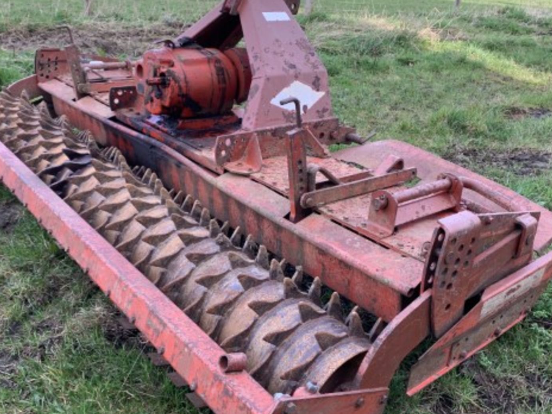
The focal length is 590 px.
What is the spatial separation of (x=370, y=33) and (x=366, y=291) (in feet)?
28.6

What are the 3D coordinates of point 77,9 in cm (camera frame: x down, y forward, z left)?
(-452, 1338, 455)

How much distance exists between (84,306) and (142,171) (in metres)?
1.14

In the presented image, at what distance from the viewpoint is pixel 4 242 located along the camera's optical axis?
3832mm

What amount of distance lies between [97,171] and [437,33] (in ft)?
30.4

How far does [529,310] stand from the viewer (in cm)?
306

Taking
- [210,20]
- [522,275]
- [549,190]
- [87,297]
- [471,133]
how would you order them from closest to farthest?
1. [522,275]
2. [87,297]
3. [210,20]
4. [549,190]
5. [471,133]

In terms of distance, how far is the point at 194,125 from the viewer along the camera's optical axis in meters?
3.85

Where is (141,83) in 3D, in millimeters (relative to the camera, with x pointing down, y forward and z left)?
(-804, 3814, 877)

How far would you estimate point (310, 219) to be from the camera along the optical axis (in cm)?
280

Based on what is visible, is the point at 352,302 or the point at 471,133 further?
the point at 471,133

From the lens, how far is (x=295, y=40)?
3746mm

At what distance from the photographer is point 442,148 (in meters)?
5.80

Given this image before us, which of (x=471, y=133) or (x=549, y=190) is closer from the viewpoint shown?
(x=549, y=190)

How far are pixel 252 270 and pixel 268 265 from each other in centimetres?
24

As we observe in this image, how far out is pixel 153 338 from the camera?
2.23m

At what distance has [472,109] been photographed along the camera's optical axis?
6624 millimetres

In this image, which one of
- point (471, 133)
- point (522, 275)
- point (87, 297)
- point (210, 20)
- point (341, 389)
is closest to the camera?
point (341, 389)

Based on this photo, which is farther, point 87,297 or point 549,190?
point 549,190

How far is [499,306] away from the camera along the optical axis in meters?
2.58

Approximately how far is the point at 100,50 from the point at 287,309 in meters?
7.32

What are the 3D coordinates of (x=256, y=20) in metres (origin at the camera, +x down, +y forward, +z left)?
(-1.16, 3.66, 0.12)

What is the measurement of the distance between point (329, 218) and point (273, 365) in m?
0.86
